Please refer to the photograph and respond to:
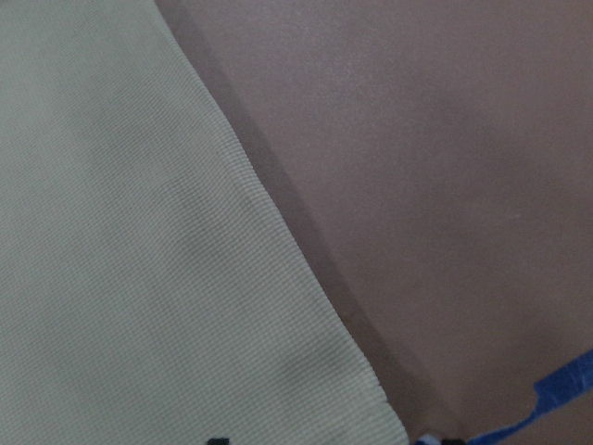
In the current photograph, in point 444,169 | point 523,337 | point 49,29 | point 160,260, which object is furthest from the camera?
point 49,29

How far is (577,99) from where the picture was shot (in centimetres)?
16.5

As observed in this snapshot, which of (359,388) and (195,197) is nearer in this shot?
(359,388)

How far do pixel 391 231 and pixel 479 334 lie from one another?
4.9 centimetres

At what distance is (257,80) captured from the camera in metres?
0.203

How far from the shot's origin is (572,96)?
0.166 metres

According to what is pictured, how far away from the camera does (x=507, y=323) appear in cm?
15.4

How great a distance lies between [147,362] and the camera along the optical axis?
0.183 meters

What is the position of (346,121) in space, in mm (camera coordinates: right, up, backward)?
(21, 43, -187)

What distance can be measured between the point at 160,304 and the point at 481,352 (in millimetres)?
131

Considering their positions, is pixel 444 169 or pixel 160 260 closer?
pixel 444 169

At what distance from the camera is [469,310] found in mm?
158

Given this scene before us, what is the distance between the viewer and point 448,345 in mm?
157

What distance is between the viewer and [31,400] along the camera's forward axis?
19.2 centimetres

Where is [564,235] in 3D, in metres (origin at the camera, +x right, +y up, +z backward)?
(0.097, -0.005, -0.155)

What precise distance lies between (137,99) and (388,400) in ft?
0.592

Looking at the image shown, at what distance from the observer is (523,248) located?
0.518ft

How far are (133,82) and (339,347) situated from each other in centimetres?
16.5

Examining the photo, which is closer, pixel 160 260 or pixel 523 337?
pixel 523 337

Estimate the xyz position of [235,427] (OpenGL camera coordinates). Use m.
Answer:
(-0.024, -0.081, -0.167)

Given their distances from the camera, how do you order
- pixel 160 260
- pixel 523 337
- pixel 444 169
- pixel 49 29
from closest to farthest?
pixel 523 337
pixel 444 169
pixel 160 260
pixel 49 29

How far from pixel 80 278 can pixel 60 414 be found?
59 millimetres

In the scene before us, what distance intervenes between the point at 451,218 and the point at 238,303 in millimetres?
92
